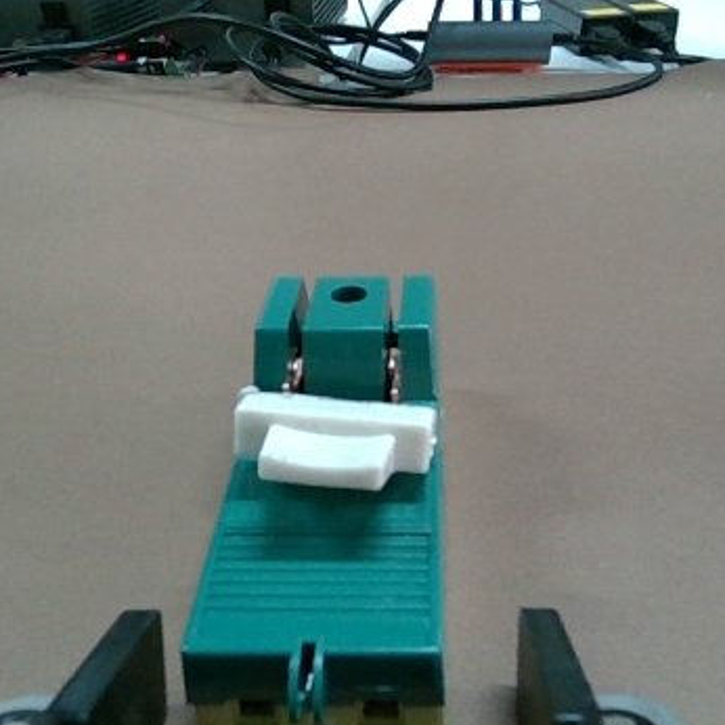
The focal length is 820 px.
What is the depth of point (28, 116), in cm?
52.5
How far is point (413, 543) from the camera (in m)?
0.150
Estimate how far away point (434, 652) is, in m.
0.131
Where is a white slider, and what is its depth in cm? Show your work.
Location: (306, 438)
Opposite edges: (235, 432), (431, 452)
Size in the image = √((431 - 235)² + (452 - 432)²) = 197 px
Real size ≈ 3.8 cm
Depth = focal length · real size / size in the image = 820 · 3.8 / 197 = 15.8 cm
